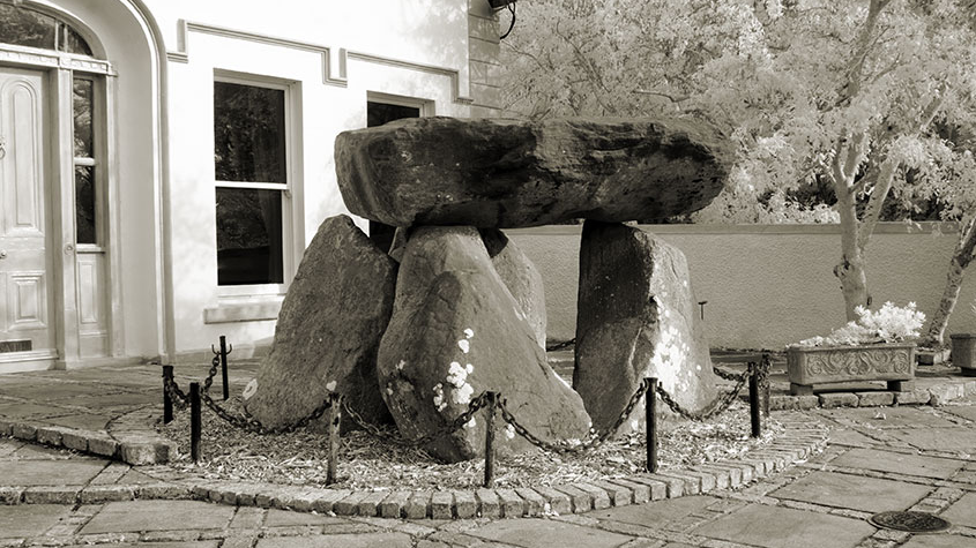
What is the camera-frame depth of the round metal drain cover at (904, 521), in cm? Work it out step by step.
Edge pixels: (870, 517), (949, 527)
True span across the view: about 37.8 cm
Span in pixels = sqrt((949 - 870)^2 + (527 - 517)^2) = 80 px
Focal length: about 1030 px
Distance = focal length * true span / span in pixels = 1030 * 37.8 / 80 = 486.7 cm
